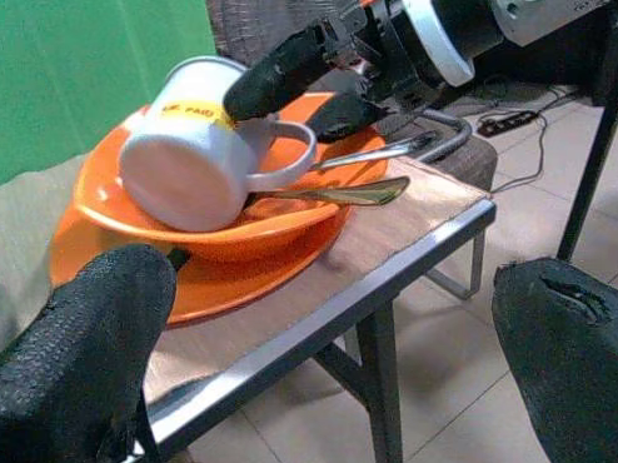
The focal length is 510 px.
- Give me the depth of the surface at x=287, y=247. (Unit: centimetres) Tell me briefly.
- The surface at x=287, y=247 has a depth from the camera of 30.8 centimetres.
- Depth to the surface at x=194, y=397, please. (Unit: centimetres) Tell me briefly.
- The camera sees the surface at x=194, y=397 at a depth of 25.8 centimetres.
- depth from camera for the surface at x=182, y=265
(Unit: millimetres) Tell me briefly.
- The camera is separated from the surface at x=182, y=265 by 307 millimetres.
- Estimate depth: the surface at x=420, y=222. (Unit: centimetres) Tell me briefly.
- Relative to the camera, the surface at x=420, y=222 sits at a depth of 33.0 centimetres.
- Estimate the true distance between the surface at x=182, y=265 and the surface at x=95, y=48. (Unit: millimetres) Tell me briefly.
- The distance separating the surface at x=182, y=265 and the surface at x=95, y=48 is roughly 256 millimetres.
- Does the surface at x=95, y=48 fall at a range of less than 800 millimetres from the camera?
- Yes
